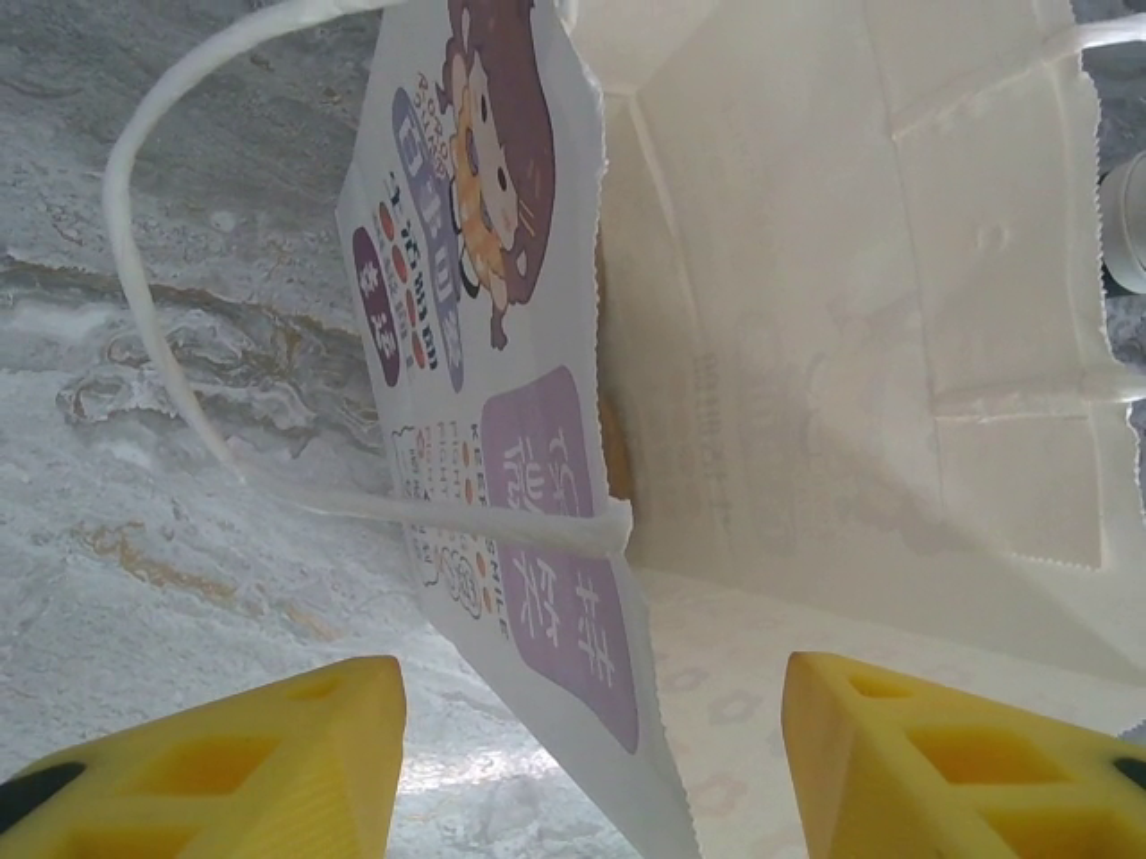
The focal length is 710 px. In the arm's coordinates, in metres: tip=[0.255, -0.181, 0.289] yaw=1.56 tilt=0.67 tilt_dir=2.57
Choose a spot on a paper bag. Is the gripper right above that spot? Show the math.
Paper bag: at (865, 383)
Going straight down, the gripper lands at: (376, 556)
Offset right in the picture ~ 0.122 m
Offset up in the picture ~ 0.061 m
Picture right, in the arm's axes = (cos(yaw), sin(yaw)) = (cos(1.56), sin(1.56)) = (0.011, 1.000)
Picture up, in the arm's axes = (-sin(yaw), cos(yaw)) = (-1.000, 0.011)
Move = offset right * picture right + offset up * picture up = 0.122 * (0.011, 1.000) + 0.061 * (-1.000, 0.011) = (-0.060, 0.123) m
Target = tip + move = (0.255, -0.181) + (-0.060, 0.123) = (0.195, -0.058) m
Distance to move = sqrt((-0.060)**2 + 0.123**2) = 0.137 m
Lined up (within 0.02 m)? 0.137 >= 0.02, so no
